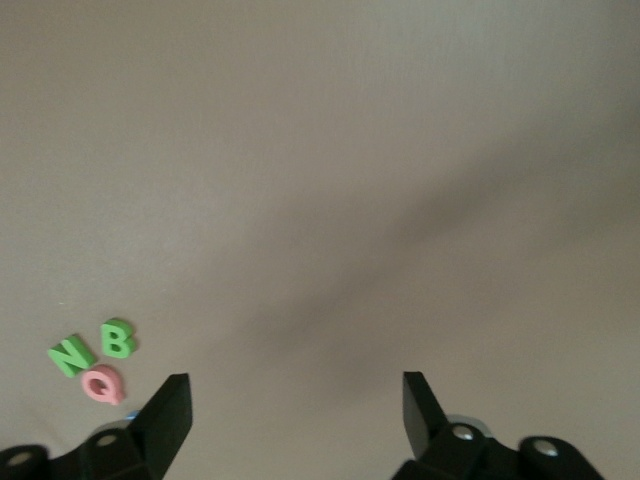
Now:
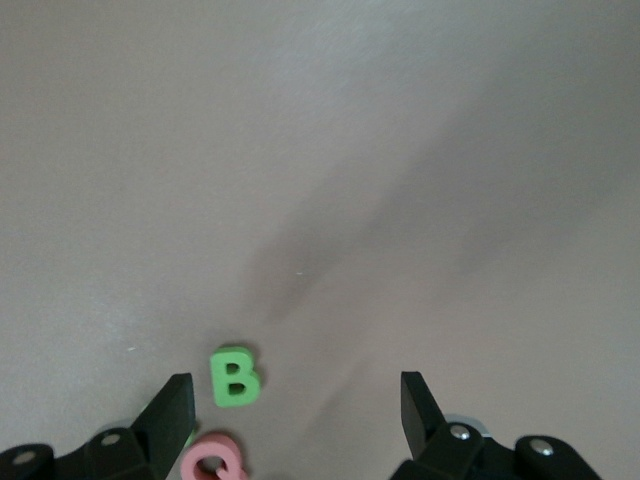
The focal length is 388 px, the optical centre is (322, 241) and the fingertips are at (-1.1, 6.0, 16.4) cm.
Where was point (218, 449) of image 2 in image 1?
[101, 376]
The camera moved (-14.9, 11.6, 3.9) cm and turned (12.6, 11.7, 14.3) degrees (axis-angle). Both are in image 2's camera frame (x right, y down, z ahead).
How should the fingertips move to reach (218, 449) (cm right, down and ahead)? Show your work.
Match in image 1: (101, 376)
Lens distortion: small
Without the rotation = (101, 376) rotated by (-12.6, -11.7, -14.3) degrees = (6, 595)
Disparity in x = 6 - 218 = -212 px
Pixels from centre = 6 - 322 = -316 px
Depth = (focal length * move right - pixels from centre * move ahead) / disparity = (388 * (-14.9) - (-316) * 3.9) / (-212) = (-5781.2 - (-1232.4)) / (-212) = -4548.8 / (-212) = 21.5 cm
Right of the camera = (x - centre x) * depth / focal length = (218 - 322) * 21.5 / 388 = -5.8 cm
Down from the camera = (y - centre y) * depth / focal length = (449 - 241) * 21.5 / 388 = 11.5 cm
Offset = (right, down, depth) - fingertips = (-5.8, 11.5, 21.5) - (-1.1, 6.0, 16.4) = (-4.7, 5.5, 5.1) cm
Between the fingers? no
